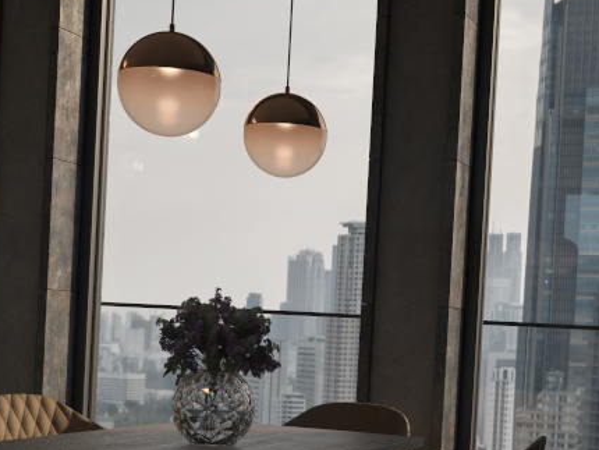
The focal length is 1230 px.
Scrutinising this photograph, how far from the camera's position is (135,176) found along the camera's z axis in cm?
595

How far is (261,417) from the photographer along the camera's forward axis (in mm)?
5589

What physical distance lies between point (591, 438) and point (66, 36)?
300 cm

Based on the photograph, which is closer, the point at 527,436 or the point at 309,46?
the point at 527,436

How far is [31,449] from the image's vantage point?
2852mm

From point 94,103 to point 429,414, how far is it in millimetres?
2261

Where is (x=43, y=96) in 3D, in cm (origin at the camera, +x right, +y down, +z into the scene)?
(-118, -58, 586)

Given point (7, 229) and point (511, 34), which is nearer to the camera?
point (511, 34)

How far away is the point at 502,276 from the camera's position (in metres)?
5.24

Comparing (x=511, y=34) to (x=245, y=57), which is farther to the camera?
(x=245, y=57)

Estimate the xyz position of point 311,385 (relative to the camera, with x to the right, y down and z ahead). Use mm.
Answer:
(53, 722, 5512)

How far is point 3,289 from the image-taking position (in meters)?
5.85

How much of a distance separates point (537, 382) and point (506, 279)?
1.51 feet

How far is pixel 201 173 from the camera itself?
19.1ft

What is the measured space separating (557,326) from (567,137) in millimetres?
796

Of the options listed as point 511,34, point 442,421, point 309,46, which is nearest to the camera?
point 442,421

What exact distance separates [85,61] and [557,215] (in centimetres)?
238

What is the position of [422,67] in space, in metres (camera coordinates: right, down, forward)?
(0.51, -0.65, 5.18)

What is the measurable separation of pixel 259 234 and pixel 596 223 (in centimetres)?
153

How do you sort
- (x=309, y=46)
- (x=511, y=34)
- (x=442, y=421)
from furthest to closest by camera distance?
(x=309, y=46) > (x=511, y=34) > (x=442, y=421)

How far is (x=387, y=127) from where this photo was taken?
5.21 m

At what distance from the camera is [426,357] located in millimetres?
5048

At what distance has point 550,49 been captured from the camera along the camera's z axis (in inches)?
207
